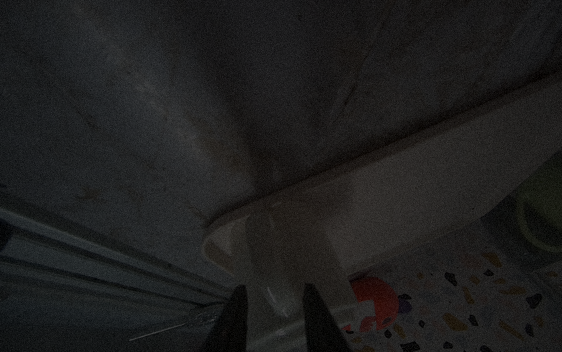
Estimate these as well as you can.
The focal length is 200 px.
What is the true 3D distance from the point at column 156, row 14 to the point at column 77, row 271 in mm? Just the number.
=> 181
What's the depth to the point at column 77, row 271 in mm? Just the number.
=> 150
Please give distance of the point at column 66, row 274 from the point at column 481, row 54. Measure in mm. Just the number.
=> 317
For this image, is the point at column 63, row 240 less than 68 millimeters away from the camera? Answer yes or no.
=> No
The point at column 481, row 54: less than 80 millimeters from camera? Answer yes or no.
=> No
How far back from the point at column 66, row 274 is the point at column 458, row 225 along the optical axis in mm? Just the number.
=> 198
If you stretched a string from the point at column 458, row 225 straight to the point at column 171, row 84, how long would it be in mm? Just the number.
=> 465
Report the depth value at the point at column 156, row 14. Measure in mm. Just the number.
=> 67
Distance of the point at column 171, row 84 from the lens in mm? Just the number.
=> 83
